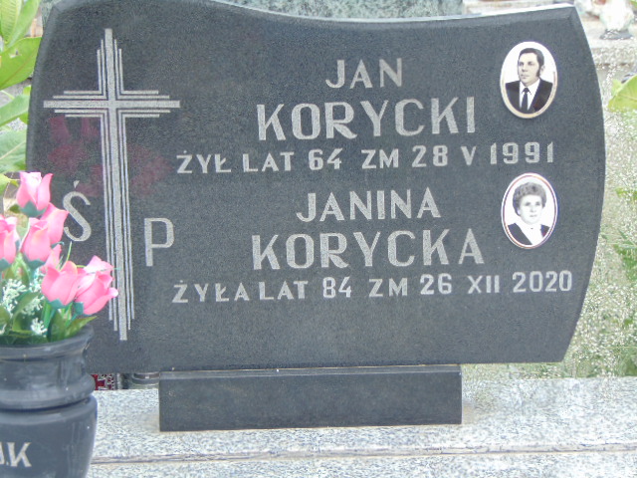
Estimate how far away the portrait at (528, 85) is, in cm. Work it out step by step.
Endpoints: (528, 47), (528, 114)
Physical size ≈ 10.4 cm
Apparent size = 114 - 47 = 67 px
Focal length ≈ 1980 px
Depth = focal length · physical size / apparent size = 1980 · 10.4 / 67 = 307.3 cm
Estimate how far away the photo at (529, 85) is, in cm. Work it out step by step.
Endpoints: (528, 42), (528, 118)
Physical size ≈ 11.7 cm
Apparent size = 118 - 42 = 76 px
Depth = focal length · physical size / apparent size = 1980 · 11.7 / 76 = 304.8 cm
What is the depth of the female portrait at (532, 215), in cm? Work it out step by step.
Endpoints: (529, 173), (529, 248)
Physical size ≈ 11.7 cm
Apparent size = 248 - 173 = 75 px
Depth = focal length · physical size / apparent size = 1980 · 11.7 / 75 = 308.9 cm
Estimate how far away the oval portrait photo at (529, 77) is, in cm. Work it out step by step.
Endpoints: (528, 46), (528, 116)
Physical size ≈ 10.8 cm
Apparent size = 116 - 46 = 70 px
Depth = focal length · physical size / apparent size = 1980 · 10.8 / 70 = 305.5 cm
